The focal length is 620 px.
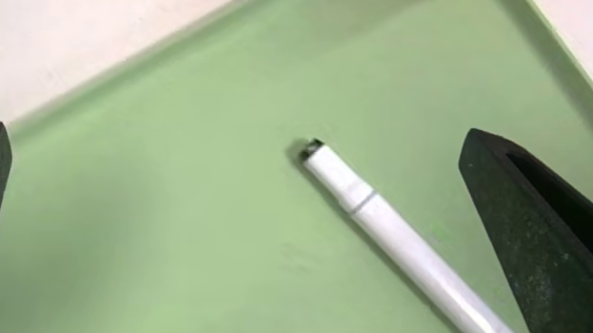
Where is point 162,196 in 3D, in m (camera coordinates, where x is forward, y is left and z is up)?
(0.286, 0.064, -0.014)

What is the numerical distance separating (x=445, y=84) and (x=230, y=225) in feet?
0.421

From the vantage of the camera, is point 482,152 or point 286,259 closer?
point 482,152

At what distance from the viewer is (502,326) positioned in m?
0.289

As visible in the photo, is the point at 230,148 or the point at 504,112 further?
the point at 504,112

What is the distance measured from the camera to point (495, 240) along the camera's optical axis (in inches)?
4.76

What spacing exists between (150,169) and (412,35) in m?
0.148

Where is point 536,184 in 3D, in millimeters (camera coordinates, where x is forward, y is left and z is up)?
(112, -39, -3)

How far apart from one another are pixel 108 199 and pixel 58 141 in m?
0.038

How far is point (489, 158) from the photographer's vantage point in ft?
0.392

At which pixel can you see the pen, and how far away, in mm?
(415, 264), 287 mm

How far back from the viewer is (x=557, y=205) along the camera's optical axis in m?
0.106

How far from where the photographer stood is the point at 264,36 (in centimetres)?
30.9

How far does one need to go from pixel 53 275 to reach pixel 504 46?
249 millimetres

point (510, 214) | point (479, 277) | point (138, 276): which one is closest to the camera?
point (510, 214)

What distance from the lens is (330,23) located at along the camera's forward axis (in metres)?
0.317

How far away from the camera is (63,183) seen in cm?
27.8

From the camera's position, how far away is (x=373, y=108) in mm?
312
